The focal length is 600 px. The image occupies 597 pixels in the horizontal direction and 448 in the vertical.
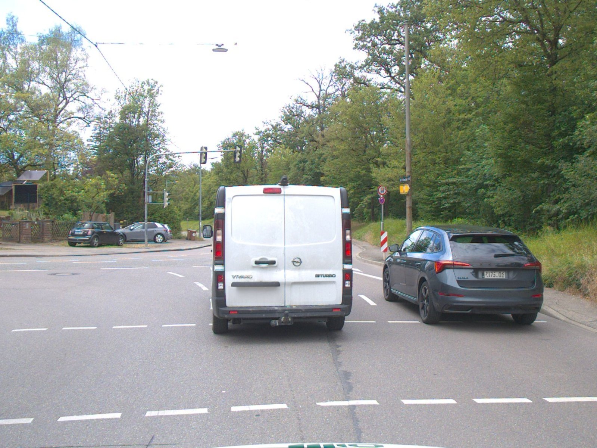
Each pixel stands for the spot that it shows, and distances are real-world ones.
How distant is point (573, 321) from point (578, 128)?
9.93 meters

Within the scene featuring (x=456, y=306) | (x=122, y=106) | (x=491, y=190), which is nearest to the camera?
(x=456, y=306)

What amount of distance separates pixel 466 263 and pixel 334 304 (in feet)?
7.02

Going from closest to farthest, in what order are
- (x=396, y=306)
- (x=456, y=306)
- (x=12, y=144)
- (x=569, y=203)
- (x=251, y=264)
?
(x=251, y=264)
(x=456, y=306)
(x=396, y=306)
(x=569, y=203)
(x=12, y=144)

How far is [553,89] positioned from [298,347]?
18177 mm

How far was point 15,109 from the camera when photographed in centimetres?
4685

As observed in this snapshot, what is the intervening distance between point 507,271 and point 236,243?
12.6ft

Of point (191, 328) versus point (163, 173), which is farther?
point (163, 173)

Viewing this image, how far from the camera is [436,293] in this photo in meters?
8.77

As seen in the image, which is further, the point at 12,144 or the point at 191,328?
the point at 12,144

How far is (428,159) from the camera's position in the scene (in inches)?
1252

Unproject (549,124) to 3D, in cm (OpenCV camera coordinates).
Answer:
(897, -341, 2146)

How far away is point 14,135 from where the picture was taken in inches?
1871

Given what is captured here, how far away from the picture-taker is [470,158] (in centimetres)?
2979

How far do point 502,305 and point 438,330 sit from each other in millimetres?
931

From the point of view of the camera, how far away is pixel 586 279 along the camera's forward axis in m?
11.2

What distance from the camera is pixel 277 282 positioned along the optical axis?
7424 millimetres

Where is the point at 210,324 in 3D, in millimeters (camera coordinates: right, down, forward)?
(-1303, 1416, 8946)

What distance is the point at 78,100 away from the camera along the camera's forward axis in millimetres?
53060

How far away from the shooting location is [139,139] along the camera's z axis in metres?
55.5

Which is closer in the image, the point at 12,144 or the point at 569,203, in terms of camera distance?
the point at 569,203

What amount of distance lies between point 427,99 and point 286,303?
27.1 meters

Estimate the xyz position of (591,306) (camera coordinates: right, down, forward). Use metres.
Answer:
(5.03, 1.35, 10.30)
